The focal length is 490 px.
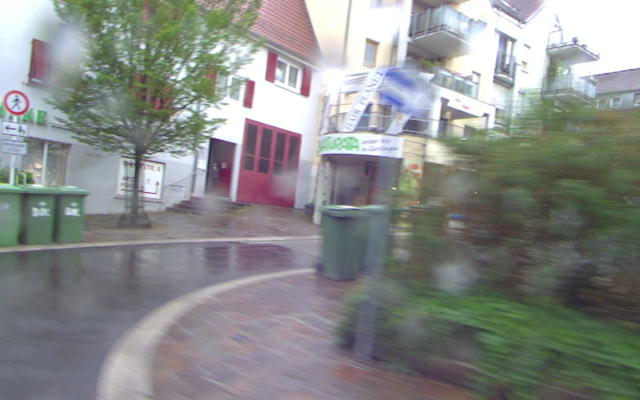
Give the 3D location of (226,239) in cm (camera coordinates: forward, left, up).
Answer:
(1175, 227, -92)

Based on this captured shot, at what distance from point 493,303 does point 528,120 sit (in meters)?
1.79

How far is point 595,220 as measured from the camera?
3.86m

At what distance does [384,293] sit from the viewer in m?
4.50

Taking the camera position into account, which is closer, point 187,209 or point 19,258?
point 19,258

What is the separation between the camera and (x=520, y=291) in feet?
14.6

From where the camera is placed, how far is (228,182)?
817 inches

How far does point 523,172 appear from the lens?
4.07 m

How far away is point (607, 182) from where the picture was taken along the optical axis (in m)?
3.74

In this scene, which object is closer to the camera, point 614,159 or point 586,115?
point 614,159

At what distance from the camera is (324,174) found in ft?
63.3

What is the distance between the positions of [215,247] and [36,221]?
3.36m

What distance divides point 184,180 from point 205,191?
1.14 m

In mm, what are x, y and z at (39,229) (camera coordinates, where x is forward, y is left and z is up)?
(8933, 5166, -528)

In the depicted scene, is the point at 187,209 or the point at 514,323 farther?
the point at 187,209

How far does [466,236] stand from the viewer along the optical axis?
15.7ft

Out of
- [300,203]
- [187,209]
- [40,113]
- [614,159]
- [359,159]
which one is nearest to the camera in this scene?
[614,159]

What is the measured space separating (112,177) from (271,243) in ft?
24.9

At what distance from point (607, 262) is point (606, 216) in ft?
1.62

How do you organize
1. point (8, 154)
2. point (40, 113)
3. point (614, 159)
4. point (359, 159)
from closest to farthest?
point (614, 159) → point (8, 154) → point (40, 113) → point (359, 159)

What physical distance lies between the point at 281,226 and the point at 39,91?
8131 millimetres

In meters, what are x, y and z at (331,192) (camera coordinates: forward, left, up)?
(21.57, -0.51, 0.33)

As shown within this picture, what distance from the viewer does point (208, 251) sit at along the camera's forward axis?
9.98 metres
